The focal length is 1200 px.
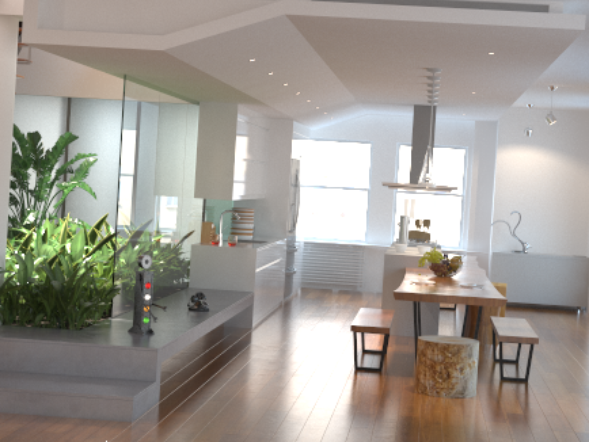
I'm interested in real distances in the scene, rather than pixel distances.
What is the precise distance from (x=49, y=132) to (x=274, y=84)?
3.52m

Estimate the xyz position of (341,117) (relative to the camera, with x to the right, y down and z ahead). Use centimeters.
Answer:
(64, -140, 1621)

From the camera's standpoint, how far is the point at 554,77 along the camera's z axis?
1190 cm

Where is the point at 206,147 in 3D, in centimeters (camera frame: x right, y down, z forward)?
(-88, -75, 1226)

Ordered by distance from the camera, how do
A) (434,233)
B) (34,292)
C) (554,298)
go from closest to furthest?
(34,292)
(554,298)
(434,233)

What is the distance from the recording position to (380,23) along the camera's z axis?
7.42 meters

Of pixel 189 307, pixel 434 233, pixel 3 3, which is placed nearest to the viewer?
pixel 3 3

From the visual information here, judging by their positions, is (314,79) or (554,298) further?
(554,298)

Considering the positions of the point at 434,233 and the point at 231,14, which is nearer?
the point at 231,14

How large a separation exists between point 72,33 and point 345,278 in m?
10.2

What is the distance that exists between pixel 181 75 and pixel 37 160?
3462 millimetres

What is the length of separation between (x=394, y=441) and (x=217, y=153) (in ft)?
18.4

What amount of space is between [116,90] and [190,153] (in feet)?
4.76

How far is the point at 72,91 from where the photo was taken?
13.0 m

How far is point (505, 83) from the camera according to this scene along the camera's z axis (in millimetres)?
10869

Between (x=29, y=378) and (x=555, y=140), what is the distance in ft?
33.6

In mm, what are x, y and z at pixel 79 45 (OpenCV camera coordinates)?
(-1313, -1077, 7429)

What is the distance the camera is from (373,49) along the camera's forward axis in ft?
29.0

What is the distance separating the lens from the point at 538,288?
16.0 m

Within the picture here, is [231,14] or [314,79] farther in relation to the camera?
[314,79]

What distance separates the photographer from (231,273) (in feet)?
40.2

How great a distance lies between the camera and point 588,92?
43.7 feet

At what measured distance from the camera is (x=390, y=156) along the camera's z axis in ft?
56.2
